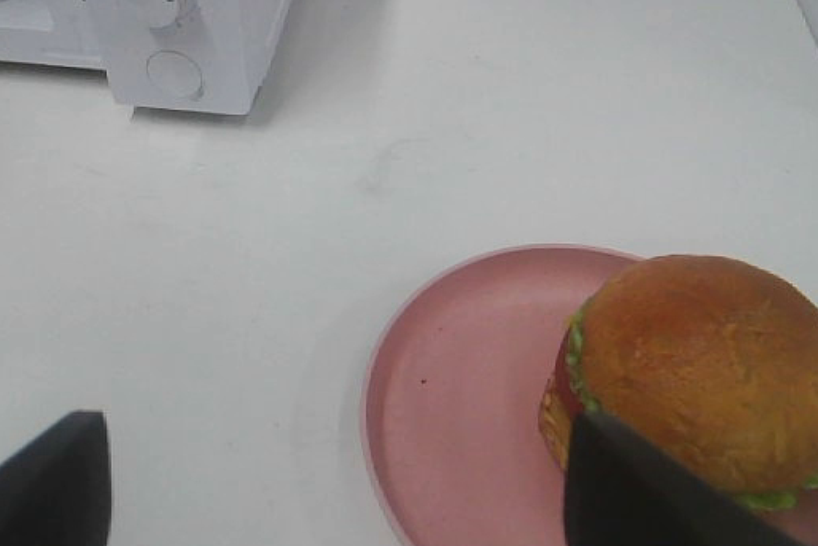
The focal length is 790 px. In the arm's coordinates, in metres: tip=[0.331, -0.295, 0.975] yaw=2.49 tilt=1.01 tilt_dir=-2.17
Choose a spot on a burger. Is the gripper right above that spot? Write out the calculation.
Burger: at (705, 368)
Where the gripper would land: below the image
Offset right in the image ≈ 0.125 m
Offset up in the image ≈ 0.094 m
Image right, in the arm's axes = (cos(yaw), sin(yaw)) = (cos(2.49), sin(2.49)) = (-0.795, 0.606)
Image up, in the arm's axes = (-sin(yaw), cos(yaw)) = (-0.606, -0.795)
Move = offset right × image right + offset up × image up = 0.125 × (-0.795, 0.606) + 0.094 × (-0.606, -0.795) = (-0.156, 0.001) m
New position = tip + move = (0.331, -0.295) + (-0.156, 0.001) = (0.175, -0.294) m
Length of the move = √((-0.156)² + 0.001²) = 0.156 m
Lined up (within 0.02 m)? 0.156 ≥ 0.02, so no
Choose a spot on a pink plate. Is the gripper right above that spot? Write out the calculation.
Pink plate: at (470, 433)
Where the gripper would land: below the image
Offset right in the image ≈ 0.049 m
Offset up in the image ≈ 0.112 m
Image right, in the arm's axes = (cos(yaw), sin(yaw)) = (cos(2.49), sin(2.49)) = (-0.795, 0.606)
Image up, in the arm's axes = (-sin(yaw), cos(yaw)) = (-0.606, -0.795)
Move = offset right × image right + offset up × image up = 0.049 × (-0.795, 0.606) + 0.112 × (-0.606, -0.795) = (-0.107, -0.059) m
New position = tip + move = (0.331, -0.295) + (-0.107, -0.059) = (0.224, -0.354) m
Length of the move = √((-0.107)² + (-0.059)²) = 0.122 m
Lined up (within 0.02 m)? 0.122 ≥ 0.02, so no
